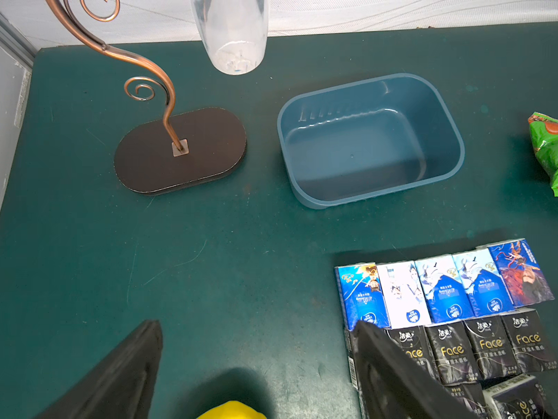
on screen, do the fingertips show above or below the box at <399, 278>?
below
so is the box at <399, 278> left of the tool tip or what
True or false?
false
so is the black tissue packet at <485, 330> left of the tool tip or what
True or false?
false
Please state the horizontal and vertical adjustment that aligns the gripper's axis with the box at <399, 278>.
right by 18.4 cm / down by 13.1 cm
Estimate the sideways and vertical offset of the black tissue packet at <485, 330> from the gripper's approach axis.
right by 28.3 cm / down by 17.5 cm
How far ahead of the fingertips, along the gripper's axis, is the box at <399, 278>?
16.8 cm
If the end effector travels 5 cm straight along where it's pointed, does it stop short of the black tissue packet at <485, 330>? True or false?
true
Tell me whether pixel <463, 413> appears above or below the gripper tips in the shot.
below
